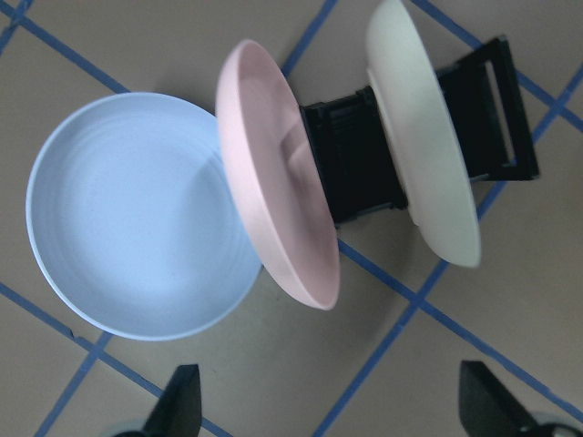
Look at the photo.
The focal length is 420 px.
If I'm looking through this camera, how far away is point (447,382)?
Answer: I'd say 450 mm.
From this vantage point, how far off is point (551,105)?
Answer: 419 mm or so.
How far into the scene is point (56,412), counting from the camera?
Answer: It's 447 mm away.
